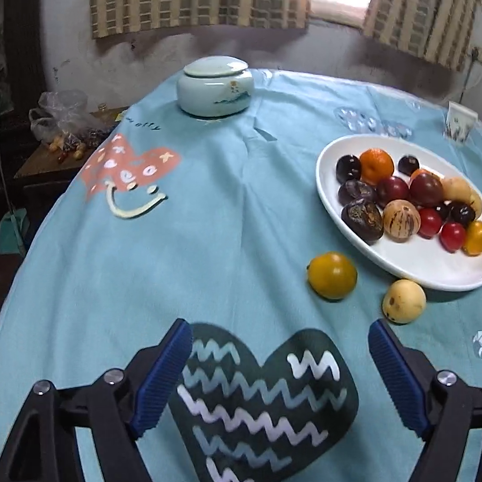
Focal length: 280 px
Question: If something struck the pale yellow fruit @ (405, 300) on its right as seen in the photo, would the pale yellow fruit @ (405, 300) move toward the edge or the middle of the frame?
Answer: the middle

Question: Cutting the print down the middle and keeping only the left piece, would you still have most of the dark brown fruit @ (362, 217)?
Answer: no

Question: Viewing this photo on a small screen that starts at the top and scrolls down, which of the pale yellow fruit @ (405, 300) or the dark brown fruit @ (362, 217) comes into view first?
Answer: the dark brown fruit

Question: If the photo is cropped starting at the lower edge, would the pale yellow fruit @ (405, 300) be removed before the dark brown fruit @ (362, 217)?
Answer: yes

